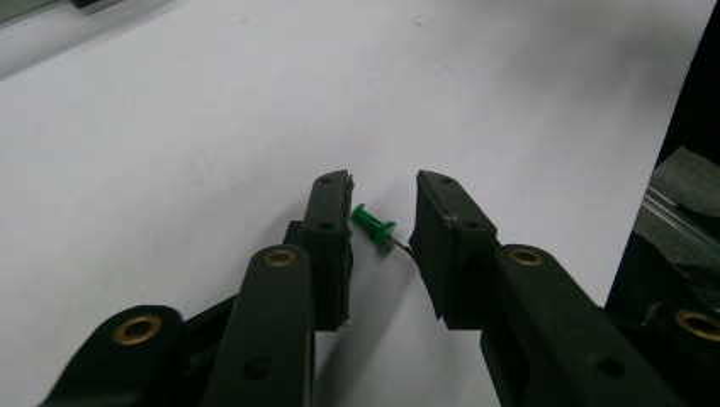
distance camera to the point at x=39, y=55 (inches): 4.9
the point at x=381, y=346/the point at x=501, y=87 closer to camera: point at x=381, y=346
camera proximity the point at x=467, y=312 vs the point at x=601, y=167: point at x=467, y=312
the point at x=518, y=114 depth from viewpoint (inches): 6.3
